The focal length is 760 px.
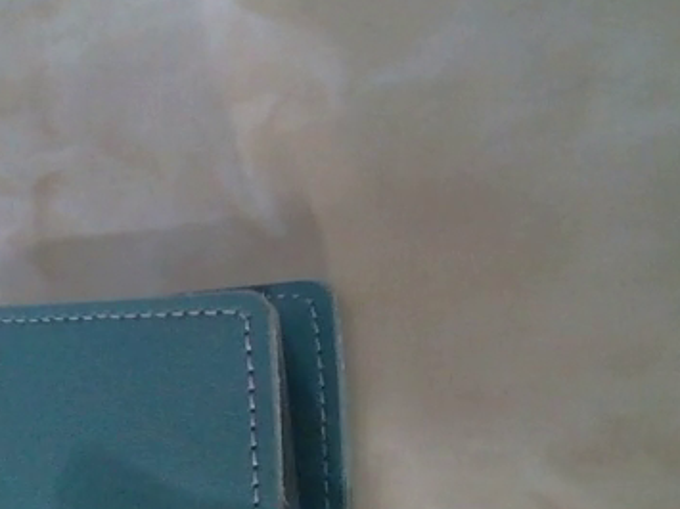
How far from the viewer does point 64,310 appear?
125 millimetres

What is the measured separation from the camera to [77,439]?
122mm

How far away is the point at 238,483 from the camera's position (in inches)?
4.44

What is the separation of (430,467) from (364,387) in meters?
0.017

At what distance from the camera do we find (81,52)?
152 mm

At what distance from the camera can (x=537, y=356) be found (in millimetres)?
119

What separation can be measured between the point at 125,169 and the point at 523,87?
0.074 meters

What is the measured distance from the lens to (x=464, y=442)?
122mm

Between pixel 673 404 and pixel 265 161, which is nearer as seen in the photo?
pixel 673 404

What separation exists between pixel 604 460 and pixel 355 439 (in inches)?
1.52

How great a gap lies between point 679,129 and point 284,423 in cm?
7.2

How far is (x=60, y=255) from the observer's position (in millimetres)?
150

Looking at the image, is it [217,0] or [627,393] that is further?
[217,0]

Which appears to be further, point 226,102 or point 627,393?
point 226,102

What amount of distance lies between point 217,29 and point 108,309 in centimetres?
5.6

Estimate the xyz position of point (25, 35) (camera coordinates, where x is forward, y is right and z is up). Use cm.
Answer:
(15.7, -6.6, 4.7)

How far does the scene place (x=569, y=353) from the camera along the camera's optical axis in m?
0.118

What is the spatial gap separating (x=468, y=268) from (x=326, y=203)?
0.027 metres

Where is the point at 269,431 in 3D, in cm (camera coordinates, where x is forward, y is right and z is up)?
(11.3, -1.1, -2.7)

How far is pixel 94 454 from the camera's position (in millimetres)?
121

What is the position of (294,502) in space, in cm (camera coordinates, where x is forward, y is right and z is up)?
(11.7, -0.7, -3.9)
